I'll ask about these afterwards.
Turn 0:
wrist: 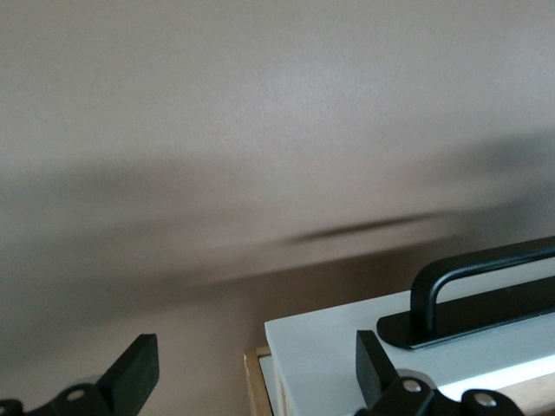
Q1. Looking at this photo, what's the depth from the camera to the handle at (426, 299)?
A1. 176 mm

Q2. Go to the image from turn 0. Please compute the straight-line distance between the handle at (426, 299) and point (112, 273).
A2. 240 mm

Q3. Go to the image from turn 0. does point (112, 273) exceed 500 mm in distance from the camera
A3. No

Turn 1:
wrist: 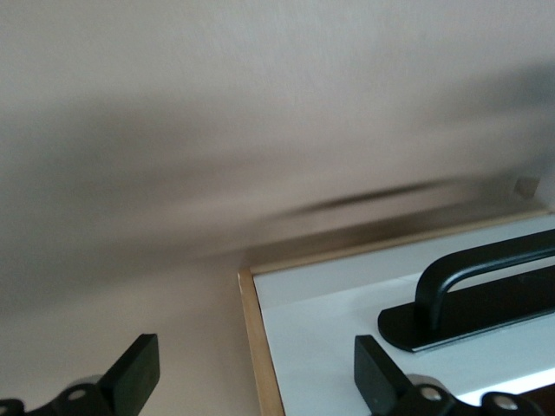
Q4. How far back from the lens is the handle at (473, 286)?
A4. 247 mm

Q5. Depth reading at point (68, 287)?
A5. 279 mm

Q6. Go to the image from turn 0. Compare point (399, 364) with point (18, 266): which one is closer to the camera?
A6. Point (399, 364)

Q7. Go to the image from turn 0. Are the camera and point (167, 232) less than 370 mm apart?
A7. Yes

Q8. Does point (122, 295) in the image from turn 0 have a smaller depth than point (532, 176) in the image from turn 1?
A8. Yes

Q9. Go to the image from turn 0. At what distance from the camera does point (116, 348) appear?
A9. 295 mm

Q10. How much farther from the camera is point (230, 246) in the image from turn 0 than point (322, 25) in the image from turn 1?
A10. 56 mm

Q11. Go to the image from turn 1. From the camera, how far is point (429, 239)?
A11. 335 mm

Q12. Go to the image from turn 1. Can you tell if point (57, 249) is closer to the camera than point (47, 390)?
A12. Yes

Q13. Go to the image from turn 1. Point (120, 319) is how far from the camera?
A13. 302 mm

